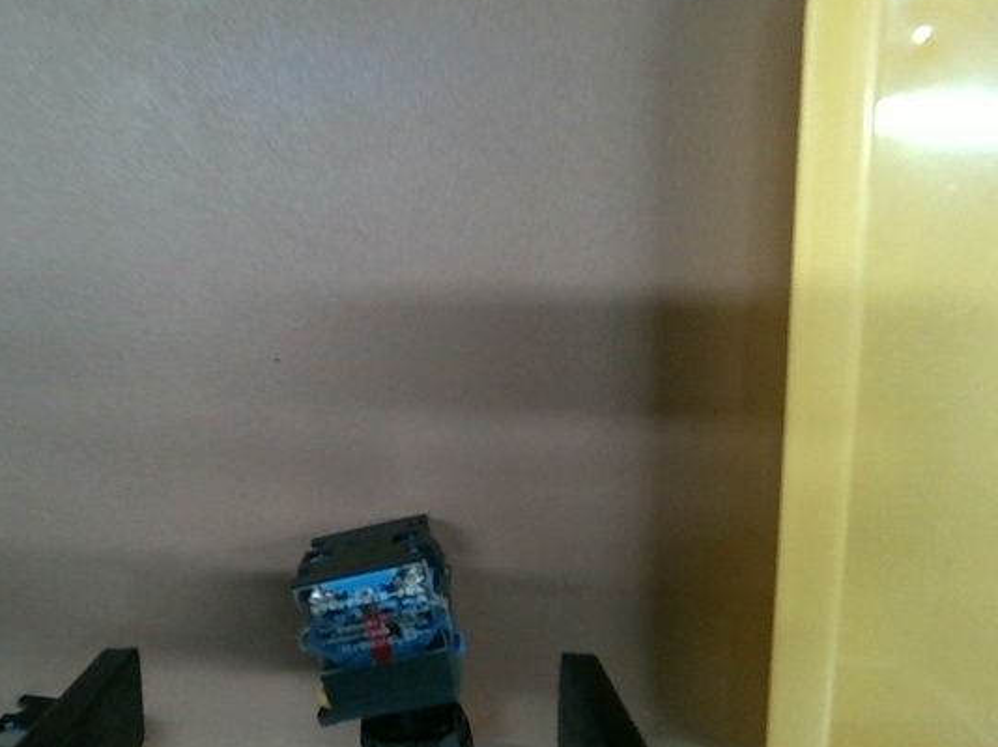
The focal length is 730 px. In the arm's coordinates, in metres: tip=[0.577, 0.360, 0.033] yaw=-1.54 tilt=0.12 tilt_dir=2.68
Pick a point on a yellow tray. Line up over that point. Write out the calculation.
Yellow tray: pixel (883, 686)
Spot straight below the gripper: (361, 648)
Error right in the image ≈ 0.140 m
Error up in the image ≈ -0.025 m
Image right, in the arm's axes = (cos(yaw), sin(yaw)) = (cos(-1.54), sin(-1.54)) = (0.031, -1.000)
Image up, in the arm's axes = (-sin(yaw), cos(yaw)) = (1.000, 0.031)
Move = error right × image right + error up × image up = 0.140 × (0.031, -1.000) + (-0.025) × (1.000, 0.031) = (-0.021, -0.141) m
Target = tip + move = (0.577, 0.360) + (-0.021, -0.141) = (0.556, 0.219) m
Distance to move = √((-0.021)² + (-0.141)²) = 0.143 m
Already lined up (within 0.02 m)? 0.143 ≥ 0.02, so no
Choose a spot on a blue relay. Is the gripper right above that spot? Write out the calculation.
Blue relay: pixel (382, 634)
Spot straight below the gripper: (361, 648)
Error right in the image ≈ 0.005 m
Error up in the image ≈ 0.004 m
Image right, in the arm's axes = (cos(yaw), sin(yaw)) = (cos(-1.54), sin(-1.54)) = (0.031, -1.000)
Image up, in the arm's axes = (-sin(yaw), cos(yaw)) = (1.000, 0.031)
Move = error right × image right + error up × image up = 0.005 × (0.031, -1.000) + 0.004 × (1.000, 0.031) = (0.004, -0.005) m
Target = tip + move = (0.577, 0.360) + (0.004, -0.005) = (0.581, 0.355) m
Distance to move = √(0.004² + (-0.005)²) = 0.006 m
Lined up (within 0.02 m)? 0.006 < 0.02, so yes
